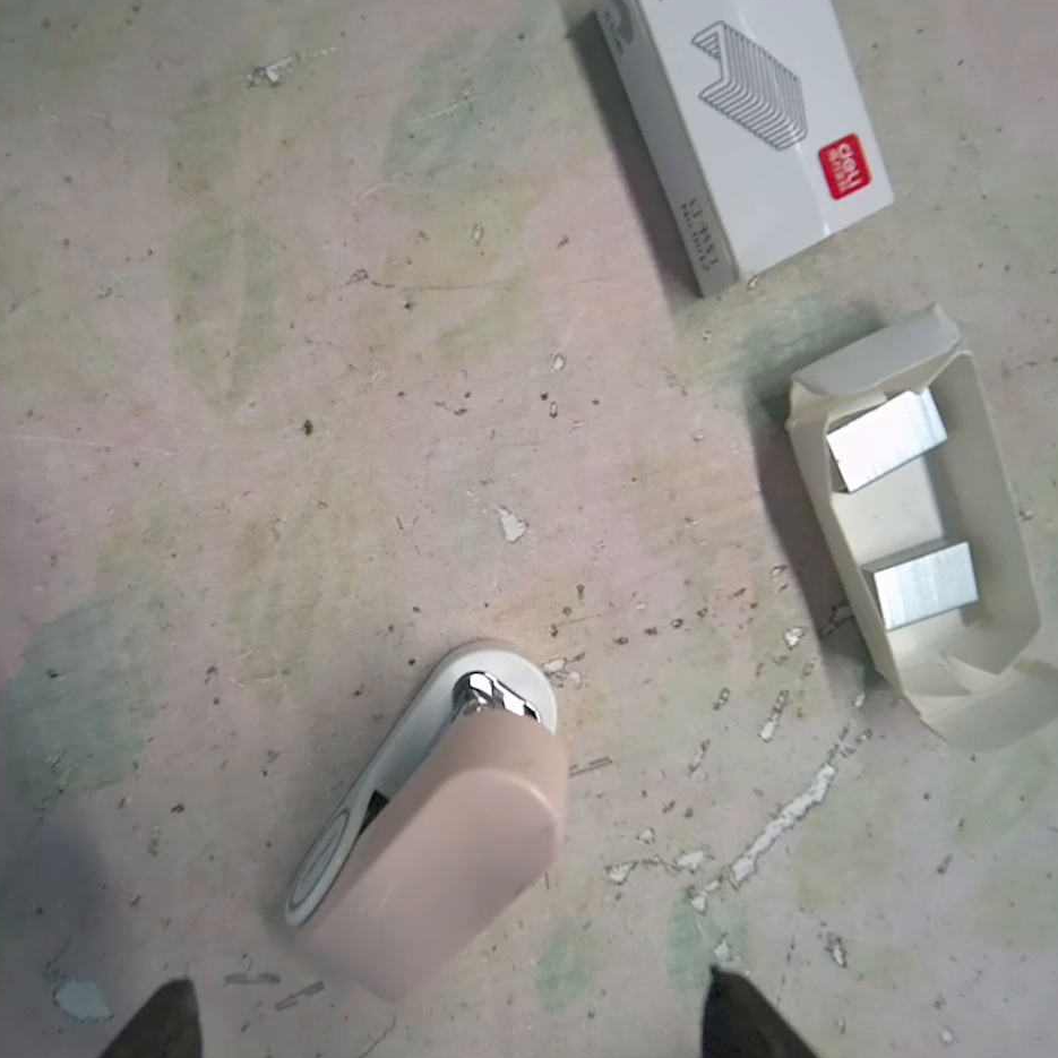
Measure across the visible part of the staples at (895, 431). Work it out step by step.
Actual size ≈ 2.2 cm
Edge pixels: (835, 466), (936, 409)
Size in pixels = √((936 − 835)² + (466 − 409)²) = 116 px
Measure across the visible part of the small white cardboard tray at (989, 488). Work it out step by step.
Actual size ≈ 7.9 cm
Edge pixels: (861, 339), (997, 747)
Size in pixels = √((997 − 861)² + (747 − 339)²) = 430 px
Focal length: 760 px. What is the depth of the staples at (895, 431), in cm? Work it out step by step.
Depth = focal length × actual size / size in pixels = 760 × 2.2 / 116 = 14.4 cm
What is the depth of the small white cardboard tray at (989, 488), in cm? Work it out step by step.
Depth = focal length × actual size / size in pixels = 760 × 7.9 / 430 = 14.0 cm
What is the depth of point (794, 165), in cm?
13.3
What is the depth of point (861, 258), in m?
0.153
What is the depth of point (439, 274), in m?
0.150
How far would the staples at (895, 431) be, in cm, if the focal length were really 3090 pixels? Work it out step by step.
Depth = focal length × actual size / size in pixels = 3090 × 2.2 / 116 = 58.6 cm
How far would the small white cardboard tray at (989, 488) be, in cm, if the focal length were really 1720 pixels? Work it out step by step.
Depth = focal length × actual size / size in pixels = 1720 × 7.9 / 430 = 31.6 cm
